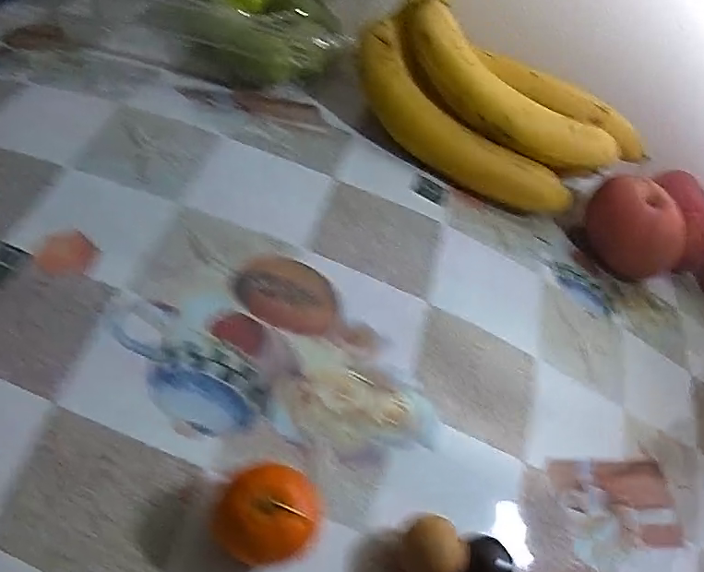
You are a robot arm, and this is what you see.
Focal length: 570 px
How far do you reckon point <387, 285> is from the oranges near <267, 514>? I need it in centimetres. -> Approximately 14.5 cm.
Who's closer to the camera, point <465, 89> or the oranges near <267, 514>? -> The oranges near <267, 514>.
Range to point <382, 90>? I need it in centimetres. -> Approximately 35.1 cm.
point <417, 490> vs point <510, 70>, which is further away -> Point <510, 70>.
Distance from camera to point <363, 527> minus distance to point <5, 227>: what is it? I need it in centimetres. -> Approximately -3.2 cm.
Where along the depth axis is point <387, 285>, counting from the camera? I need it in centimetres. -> Approximately 28.5 cm.
